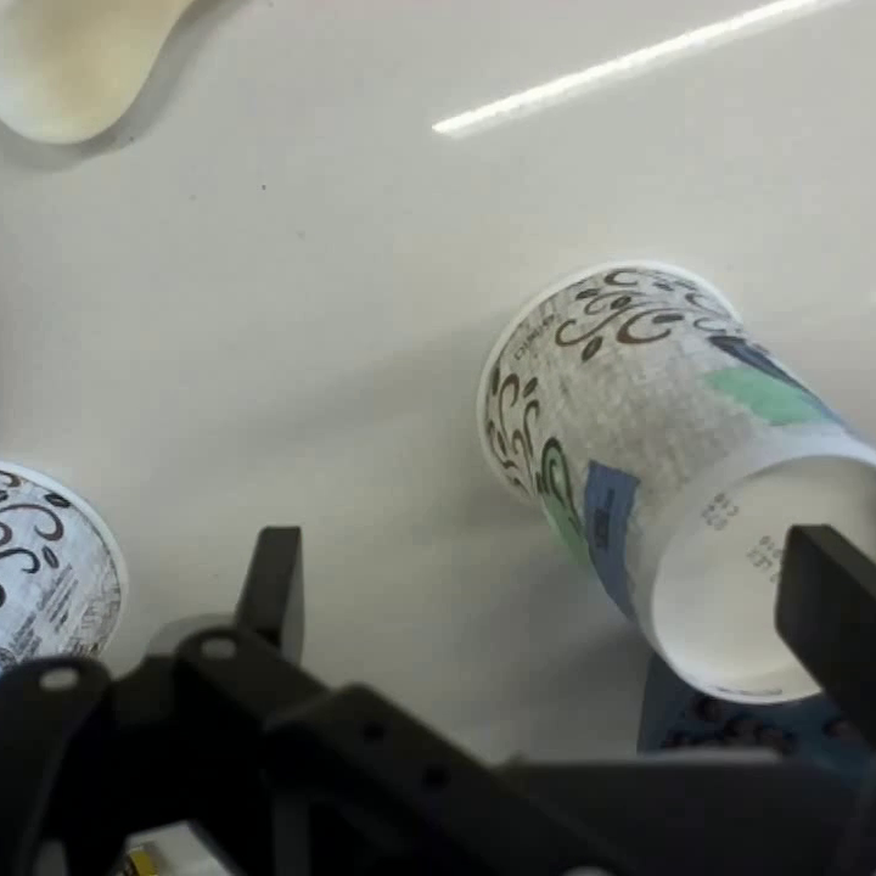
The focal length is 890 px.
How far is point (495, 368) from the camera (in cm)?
27.6
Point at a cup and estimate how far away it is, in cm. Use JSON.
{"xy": [673, 448], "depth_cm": 18.5}
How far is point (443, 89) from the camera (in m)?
0.246
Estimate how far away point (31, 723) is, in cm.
10.0
